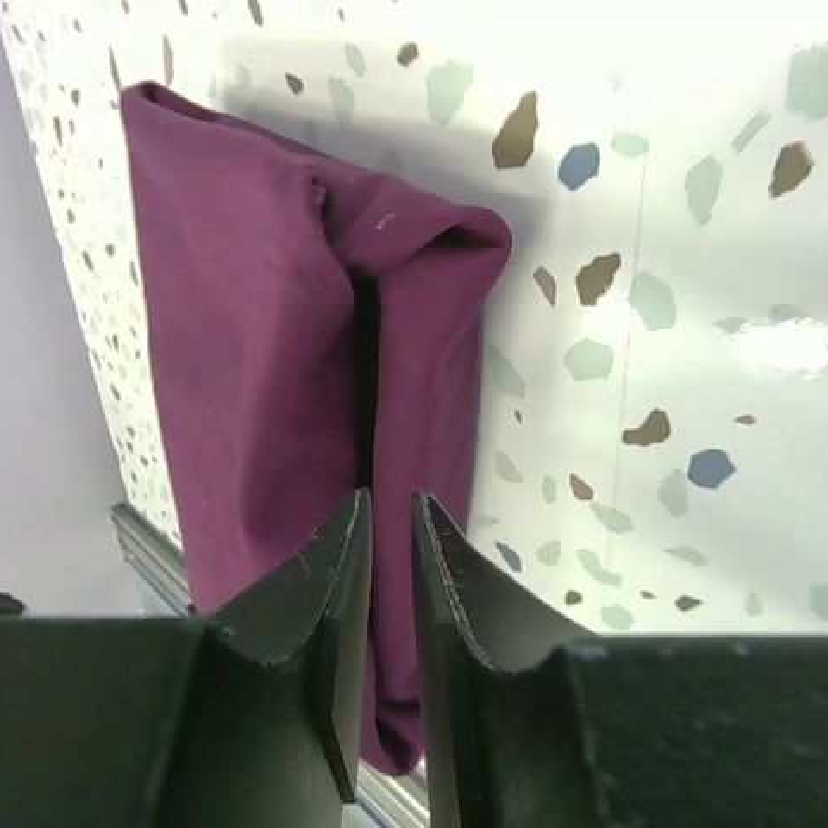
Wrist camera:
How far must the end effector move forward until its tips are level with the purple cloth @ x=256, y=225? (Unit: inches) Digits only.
3.9
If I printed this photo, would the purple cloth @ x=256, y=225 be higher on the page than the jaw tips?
yes
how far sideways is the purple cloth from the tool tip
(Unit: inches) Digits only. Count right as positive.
-1.6
